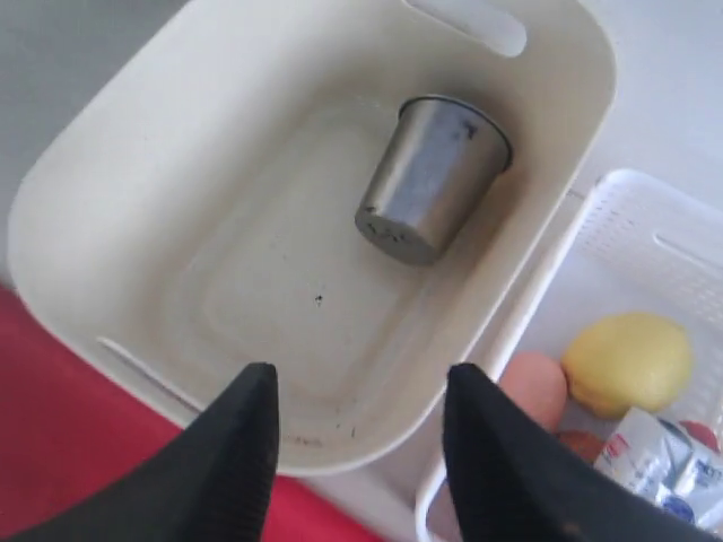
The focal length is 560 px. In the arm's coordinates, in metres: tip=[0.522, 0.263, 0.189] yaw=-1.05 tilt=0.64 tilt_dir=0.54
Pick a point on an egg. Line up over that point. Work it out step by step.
Egg: pixel (533, 381)
Spot straight below the gripper: (359, 407)
Offset right in the picture ≈ 0.092 m
Offset up in the picture ≈ 0.015 m
Picture right, in the arm's axes = (cos(yaw), sin(yaw)) = (cos(-1.05), sin(-1.05)) = (0.498, -0.867)
Picture up, in the arm's axes = (-sin(yaw), cos(yaw)) = (0.867, 0.498)
Move = offset right × picture right + offset up × picture up = 0.092 × (0.498, -0.867) + 0.015 × (0.867, 0.498) = (0.059, -0.072) m
New position = tip + move = (0.522, 0.263) + (0.059, -0.072) = (0.581, 0.191) m
Length of the move = √(0.059² + (-0.072)²) = 0.093 m
Lined up already (within 0.02 m)? 0.093 ≥ 0.02, so no
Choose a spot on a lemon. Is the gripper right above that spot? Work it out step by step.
Lemon: pixel (630, 360)
Spot straight below the gripper: (359, 407)
Offset right in the picture ≈ 0.137 m
Offset up in the picture ≈ 0.025 m
Picture right, in the arm's axes = (cos(yaw), sin(yaw)) = (cos(-1.05), sin(-1.05)) = (0.498, -0.867)
Picture up, in the arm's axes = (-sin(yaw), cos(yaw)) = (0.867, 0.498)
Move = offset right × picture right + offset up × picture up = 0.137 × (0.498, -0.867) + 0.025 × (0.867, 0.498) = (0.090, -0.106) m
New position = tip + move = (0.522, 0.263) + (0.090, -0.106) = (0.612, 0.157) m
Length of the move = √(0.090² + (-0.106)²) = 0.139 m
Lined up (within 0.02 m)? 0.139 ≥ 0.02, so no
